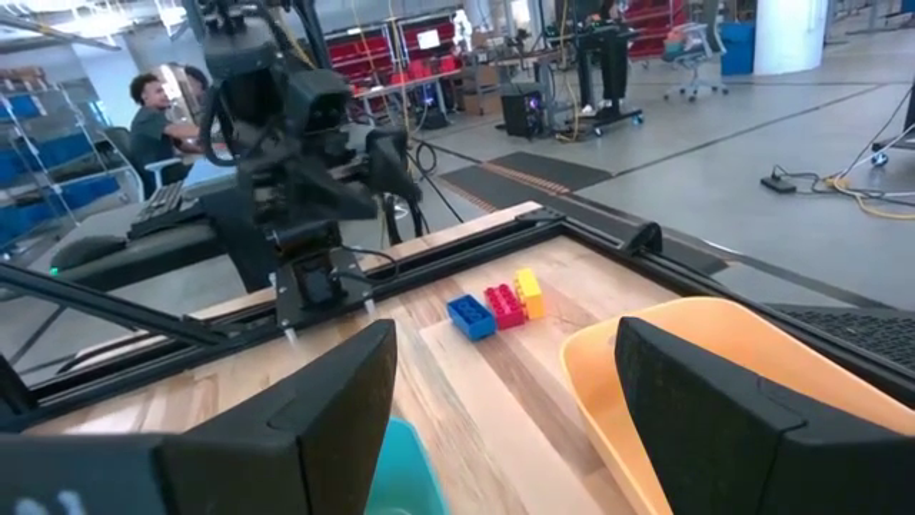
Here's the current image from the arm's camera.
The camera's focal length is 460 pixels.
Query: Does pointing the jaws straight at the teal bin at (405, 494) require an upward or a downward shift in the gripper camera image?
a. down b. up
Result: a.
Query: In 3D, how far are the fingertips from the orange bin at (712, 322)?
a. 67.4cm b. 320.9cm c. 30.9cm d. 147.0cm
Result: c.
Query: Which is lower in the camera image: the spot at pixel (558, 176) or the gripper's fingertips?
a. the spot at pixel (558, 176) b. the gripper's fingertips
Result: b.
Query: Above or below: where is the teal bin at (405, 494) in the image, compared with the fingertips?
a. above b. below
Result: b.
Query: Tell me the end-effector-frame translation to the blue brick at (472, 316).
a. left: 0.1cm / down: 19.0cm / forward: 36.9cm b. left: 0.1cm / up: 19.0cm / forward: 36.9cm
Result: a.
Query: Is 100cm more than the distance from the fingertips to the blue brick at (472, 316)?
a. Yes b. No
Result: a.
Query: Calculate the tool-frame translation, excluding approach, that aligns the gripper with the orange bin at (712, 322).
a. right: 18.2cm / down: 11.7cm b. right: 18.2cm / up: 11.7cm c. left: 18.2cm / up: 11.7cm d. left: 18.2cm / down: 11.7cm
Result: a.
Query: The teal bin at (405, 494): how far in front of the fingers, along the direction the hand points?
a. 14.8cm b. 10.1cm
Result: a.
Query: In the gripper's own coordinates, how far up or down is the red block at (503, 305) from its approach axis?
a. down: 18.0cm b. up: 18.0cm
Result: a.
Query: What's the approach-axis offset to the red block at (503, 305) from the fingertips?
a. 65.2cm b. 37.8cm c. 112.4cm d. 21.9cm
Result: b.
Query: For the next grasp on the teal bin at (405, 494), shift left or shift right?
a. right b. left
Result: b.
